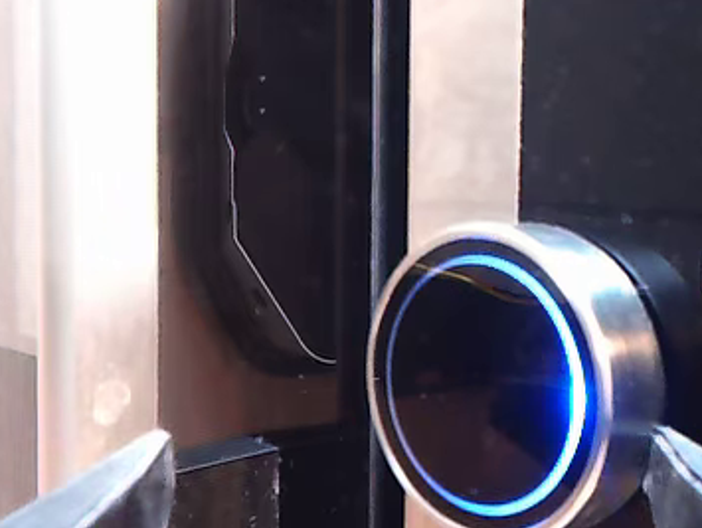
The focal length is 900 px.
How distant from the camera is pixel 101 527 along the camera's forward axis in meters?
0.11

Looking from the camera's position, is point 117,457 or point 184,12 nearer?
point 117,457

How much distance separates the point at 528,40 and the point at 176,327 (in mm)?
93

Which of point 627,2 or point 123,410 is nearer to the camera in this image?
point 627,2

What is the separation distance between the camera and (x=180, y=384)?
7.50 inches

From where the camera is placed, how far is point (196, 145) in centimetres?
18.9

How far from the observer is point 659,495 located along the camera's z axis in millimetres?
124

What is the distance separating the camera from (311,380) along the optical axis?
0.19 m

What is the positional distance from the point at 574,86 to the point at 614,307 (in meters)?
0.04

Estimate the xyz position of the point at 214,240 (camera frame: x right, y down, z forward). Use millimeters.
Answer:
(-29, -5, 192)

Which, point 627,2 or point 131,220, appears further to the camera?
point 131,220

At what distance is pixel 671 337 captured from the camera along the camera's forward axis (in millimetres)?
127

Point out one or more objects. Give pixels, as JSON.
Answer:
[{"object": "blue ring", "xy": [513, 382]}]

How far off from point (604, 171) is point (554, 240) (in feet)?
0.05

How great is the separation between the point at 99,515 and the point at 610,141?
0.09 metres

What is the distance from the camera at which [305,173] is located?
7.35 inches

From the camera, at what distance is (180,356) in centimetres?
19.0

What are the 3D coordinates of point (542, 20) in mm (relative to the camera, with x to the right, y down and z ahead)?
(31, -39, 143)
